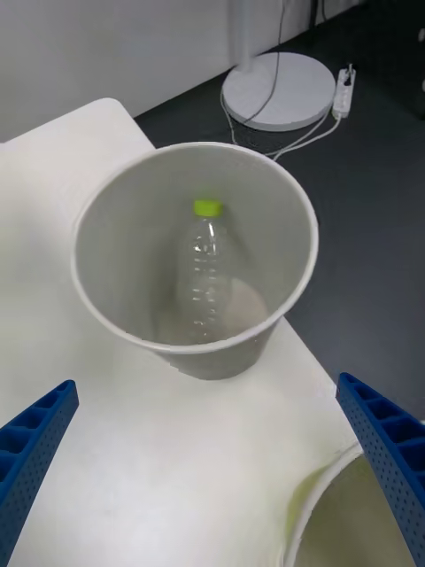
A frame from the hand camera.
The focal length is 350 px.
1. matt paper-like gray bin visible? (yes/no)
yes
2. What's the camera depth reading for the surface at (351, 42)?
about 75.9 inches
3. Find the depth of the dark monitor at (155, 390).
I can't spot any dark monitor.
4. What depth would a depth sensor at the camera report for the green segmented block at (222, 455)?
This image doesn't seem to have a green segmented block in it.
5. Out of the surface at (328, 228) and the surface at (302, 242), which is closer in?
the surface at (302, 242)
